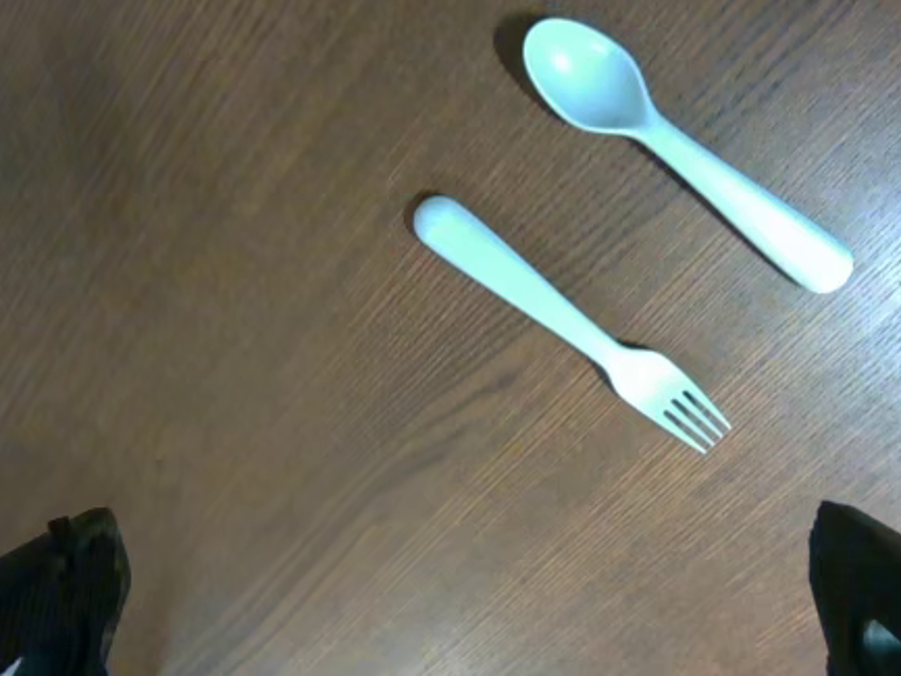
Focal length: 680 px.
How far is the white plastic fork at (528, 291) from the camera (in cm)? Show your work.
Physical size: about 16.8 cm
Edge pixels: (417, 208), (720, 435)
Size in the image = sqrt((720 - 417)^2 + (435 - 208)^2) = 379 px
Depth = focal length * physical size / size in the image = 680 * 16.8 / 379 = 30.1 cm
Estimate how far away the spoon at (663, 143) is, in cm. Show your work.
Physical size: about 16.0 cm
Edge pixels: (530, 30), (834, 290)
Size in the image = sqrt((834 - 530)^2 + (290 - 30)^2) = 400 px
Depth = focal length * physical size / size in the image = 680 * 16.0 / 400 = 27.2 cm
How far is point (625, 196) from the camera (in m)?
0.28
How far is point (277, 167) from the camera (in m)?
0.29
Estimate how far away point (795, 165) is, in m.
0.27
